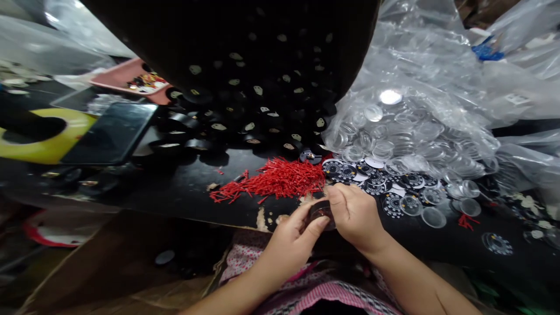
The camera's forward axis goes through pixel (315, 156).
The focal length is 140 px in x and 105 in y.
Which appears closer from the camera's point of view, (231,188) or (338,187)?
(338,187)

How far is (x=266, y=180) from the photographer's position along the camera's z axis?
0.265 metres

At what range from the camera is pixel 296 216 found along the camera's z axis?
192 mm

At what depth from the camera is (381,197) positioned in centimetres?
28.8

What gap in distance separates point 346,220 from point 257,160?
233 mm

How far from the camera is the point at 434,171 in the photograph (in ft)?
1.024

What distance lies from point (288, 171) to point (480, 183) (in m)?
0.466

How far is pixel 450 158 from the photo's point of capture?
12.90 inches

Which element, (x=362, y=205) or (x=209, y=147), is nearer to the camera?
(x=362, y=205)

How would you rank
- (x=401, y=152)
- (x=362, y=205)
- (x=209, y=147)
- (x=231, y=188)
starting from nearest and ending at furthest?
1. (x=362, y=205)
2. (x=231, y=188)
3. (x=209, y=147)
4. (x=401, y=152)

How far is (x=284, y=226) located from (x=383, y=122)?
32.7cm

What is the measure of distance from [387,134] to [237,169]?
1.150 ft

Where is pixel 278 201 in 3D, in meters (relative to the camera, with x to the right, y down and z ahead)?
(-0.070, 0.113, 0.264)

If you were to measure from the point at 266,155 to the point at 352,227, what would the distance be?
23.9 cm

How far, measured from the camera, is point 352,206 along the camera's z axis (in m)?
0.176

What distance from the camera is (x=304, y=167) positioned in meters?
0.278

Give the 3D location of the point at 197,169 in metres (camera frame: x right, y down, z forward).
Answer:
(-0.240, 0.033, 0.286)

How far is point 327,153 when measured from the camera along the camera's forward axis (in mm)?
318

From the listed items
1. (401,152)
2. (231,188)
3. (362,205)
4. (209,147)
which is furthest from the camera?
(401,152)

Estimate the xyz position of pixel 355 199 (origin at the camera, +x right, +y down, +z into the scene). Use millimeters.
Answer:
(50, 72, 178)

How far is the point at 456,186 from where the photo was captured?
1.071 feet

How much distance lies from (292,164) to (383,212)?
219 mm
